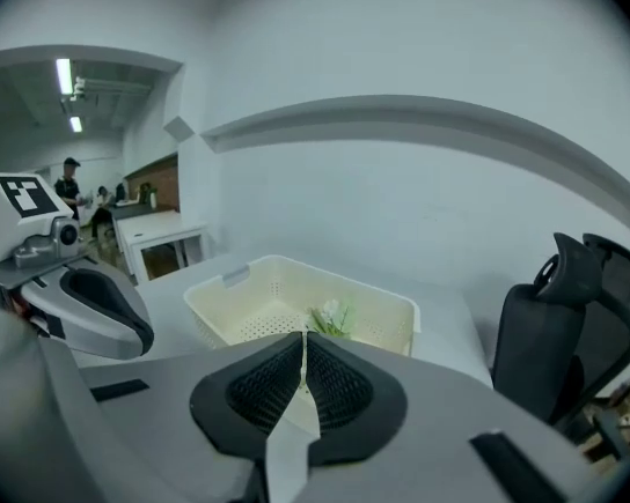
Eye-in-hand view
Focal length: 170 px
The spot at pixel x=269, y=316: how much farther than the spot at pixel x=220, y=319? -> 3.6 in
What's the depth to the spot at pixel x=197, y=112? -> 38.1 in
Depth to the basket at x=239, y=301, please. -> 14.7 in
